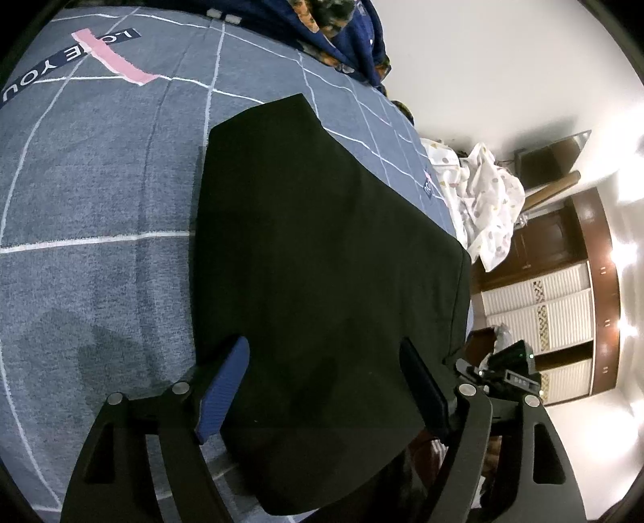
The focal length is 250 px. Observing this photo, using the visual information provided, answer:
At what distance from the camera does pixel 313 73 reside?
0.858 feet

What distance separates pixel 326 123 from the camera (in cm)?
24.2

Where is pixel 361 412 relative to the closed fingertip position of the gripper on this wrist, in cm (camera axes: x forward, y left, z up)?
(1.7, -2.6, -6.0)

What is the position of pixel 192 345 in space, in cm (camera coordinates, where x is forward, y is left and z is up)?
(10.3, 6.3, -3.5)

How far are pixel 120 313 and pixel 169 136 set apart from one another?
0.105 meters

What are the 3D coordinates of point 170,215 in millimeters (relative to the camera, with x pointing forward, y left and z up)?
(108, 79, 30)

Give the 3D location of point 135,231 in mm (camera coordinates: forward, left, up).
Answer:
(93, 90, 20)

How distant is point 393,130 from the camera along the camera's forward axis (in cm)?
42.4

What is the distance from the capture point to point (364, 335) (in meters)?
0.167

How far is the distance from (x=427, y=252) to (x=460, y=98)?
79.5 cm

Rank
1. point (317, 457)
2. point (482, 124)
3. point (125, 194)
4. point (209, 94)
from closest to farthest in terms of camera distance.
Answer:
point (125, 194) → point (317, 457) → point (209, 94) → point (482, 124)

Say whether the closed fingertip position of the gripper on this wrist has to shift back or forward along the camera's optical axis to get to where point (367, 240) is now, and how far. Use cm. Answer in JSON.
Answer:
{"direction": "forward", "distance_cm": 6.1}

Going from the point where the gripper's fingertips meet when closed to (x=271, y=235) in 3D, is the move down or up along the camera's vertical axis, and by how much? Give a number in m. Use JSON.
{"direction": "up", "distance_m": 0.056}

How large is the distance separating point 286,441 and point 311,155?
0.190 metres

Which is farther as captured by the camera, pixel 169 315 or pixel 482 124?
pixel 482 124

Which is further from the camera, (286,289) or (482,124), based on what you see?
(482,124)

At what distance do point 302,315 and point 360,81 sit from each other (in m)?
0.494

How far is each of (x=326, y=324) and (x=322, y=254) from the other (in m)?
0.044

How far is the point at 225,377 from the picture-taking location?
83 mm

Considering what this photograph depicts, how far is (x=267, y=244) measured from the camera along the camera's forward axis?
134mm

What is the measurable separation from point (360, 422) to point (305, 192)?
161mm

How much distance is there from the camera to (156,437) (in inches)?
2.98

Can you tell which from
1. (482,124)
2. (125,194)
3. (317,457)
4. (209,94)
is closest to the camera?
(125,194)

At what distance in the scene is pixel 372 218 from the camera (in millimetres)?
202

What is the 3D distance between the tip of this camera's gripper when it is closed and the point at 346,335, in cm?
3.2

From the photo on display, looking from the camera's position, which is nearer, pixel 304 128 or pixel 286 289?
pixel 286 289

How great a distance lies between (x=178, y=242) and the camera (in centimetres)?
11.0
